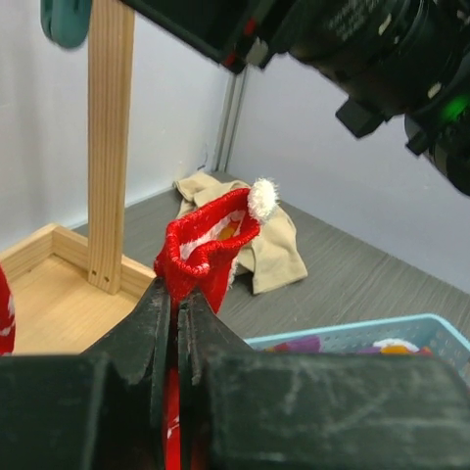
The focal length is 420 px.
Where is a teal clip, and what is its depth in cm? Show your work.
Location: (63, 23)
Opposite edges: (41, 24), (88, 24)
Size in the image = 88 - 41 = 47 px
True size: about 1.7 cm
Distance = focal length * true size / size in the image = 420 * 1.7 / 47 = 15.2 cm
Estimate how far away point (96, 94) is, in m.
0.45
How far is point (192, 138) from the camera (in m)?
0.89
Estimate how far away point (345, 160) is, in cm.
80.5
